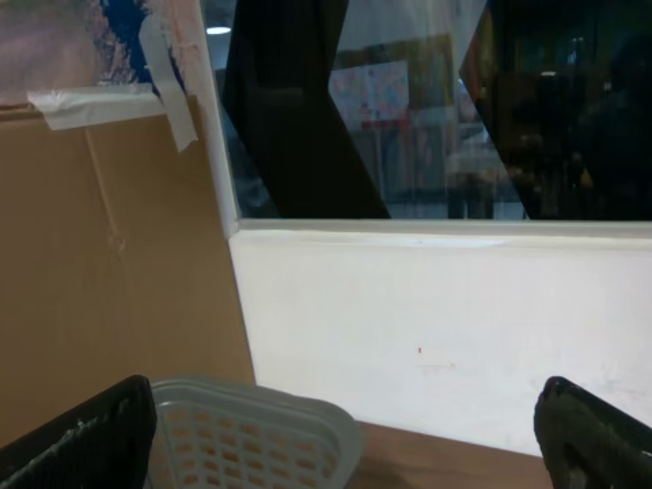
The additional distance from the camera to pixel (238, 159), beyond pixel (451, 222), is 13.2 centimetres.
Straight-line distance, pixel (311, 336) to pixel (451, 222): 32.6 centimetres.
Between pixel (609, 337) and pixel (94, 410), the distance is 67.6 centimetres.
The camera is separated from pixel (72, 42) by 54.7 centimetres.
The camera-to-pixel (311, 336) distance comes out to 80.9 centimetres.
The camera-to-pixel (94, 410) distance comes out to 8.0 centimetres.
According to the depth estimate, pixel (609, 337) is 59.0 centimetres from the camera.
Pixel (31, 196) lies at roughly 50.4 centimetres from the camera.
